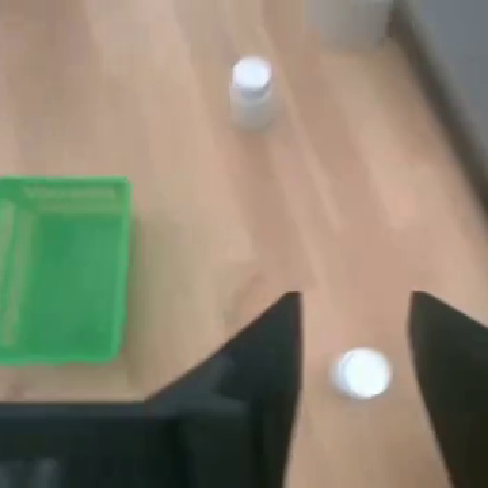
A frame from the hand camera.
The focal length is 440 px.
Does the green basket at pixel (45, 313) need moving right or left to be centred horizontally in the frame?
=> right
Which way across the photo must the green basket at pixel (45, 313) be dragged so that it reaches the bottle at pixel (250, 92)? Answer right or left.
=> right
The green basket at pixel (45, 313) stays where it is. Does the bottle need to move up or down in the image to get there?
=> down
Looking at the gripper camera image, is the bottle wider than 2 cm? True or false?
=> True.
